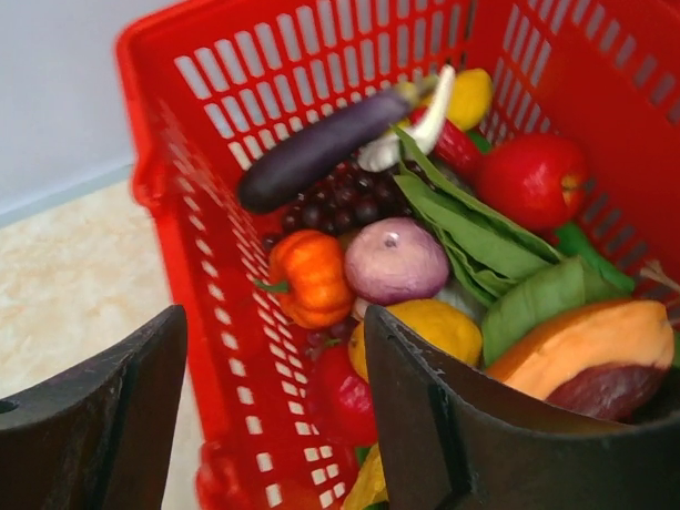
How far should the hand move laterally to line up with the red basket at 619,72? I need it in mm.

214mm to the right, approximately.

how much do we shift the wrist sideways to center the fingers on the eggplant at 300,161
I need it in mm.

Best guess: 15mm to the right.

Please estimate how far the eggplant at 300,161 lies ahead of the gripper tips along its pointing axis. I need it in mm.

250mm ahead.

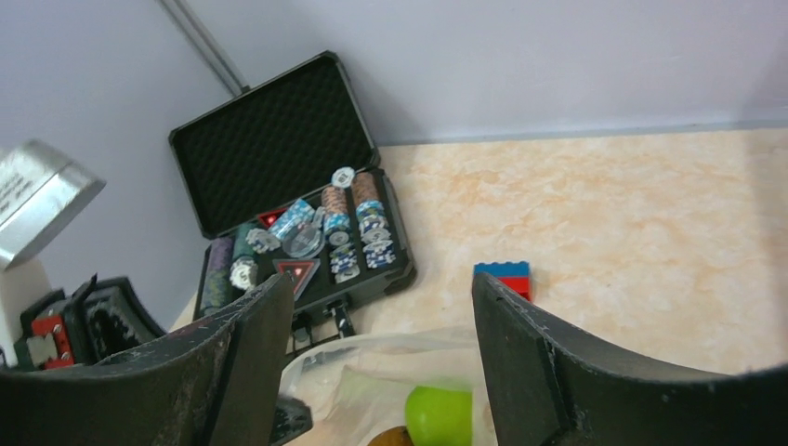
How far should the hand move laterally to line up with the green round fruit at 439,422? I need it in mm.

43mm to the right, approximately.

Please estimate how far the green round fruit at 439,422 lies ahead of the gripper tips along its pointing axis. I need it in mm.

15mm ahead.

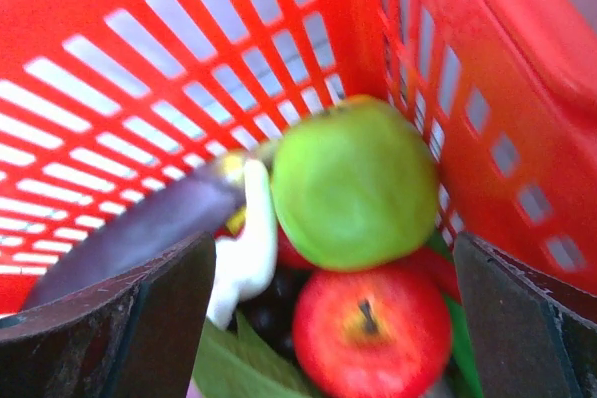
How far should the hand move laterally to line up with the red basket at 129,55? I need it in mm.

77mm to the left, approximately.

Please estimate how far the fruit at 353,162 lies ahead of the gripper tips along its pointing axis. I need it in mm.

37mm ahead.

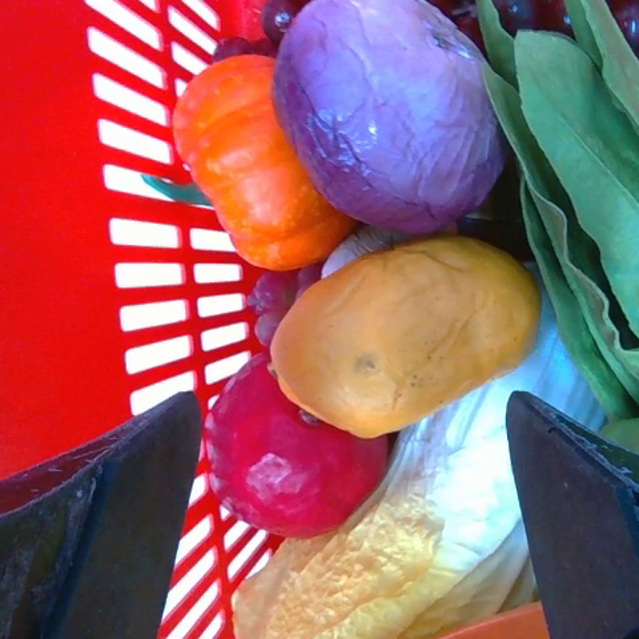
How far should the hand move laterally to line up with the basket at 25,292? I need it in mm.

90mm to the left, approximately.

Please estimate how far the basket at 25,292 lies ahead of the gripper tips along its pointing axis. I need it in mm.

27mm ahead.

